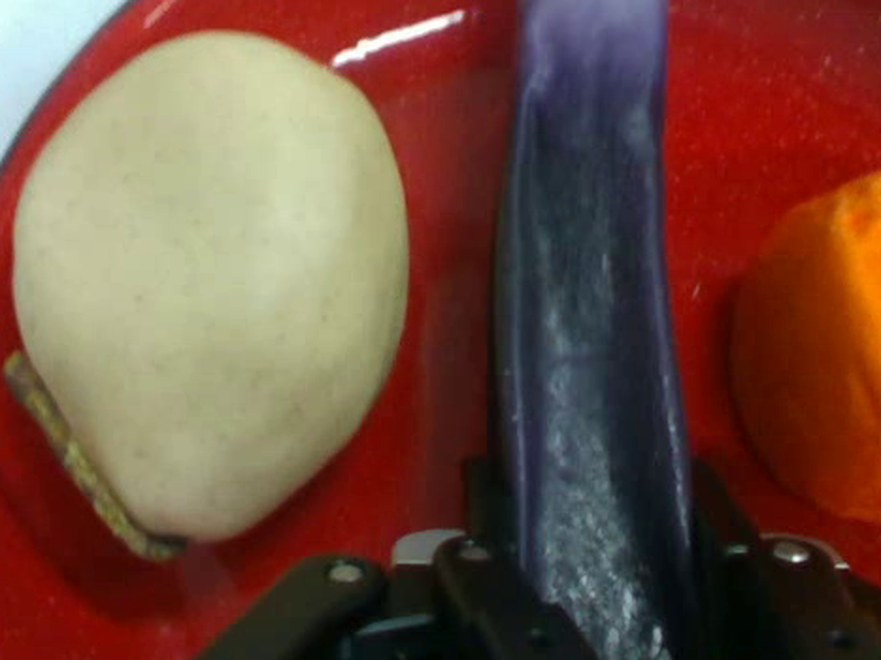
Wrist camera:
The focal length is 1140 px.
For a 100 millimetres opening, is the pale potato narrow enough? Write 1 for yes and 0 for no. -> 1
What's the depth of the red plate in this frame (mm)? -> 259 millimetres
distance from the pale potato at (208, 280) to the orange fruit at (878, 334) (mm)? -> 104 millimetres
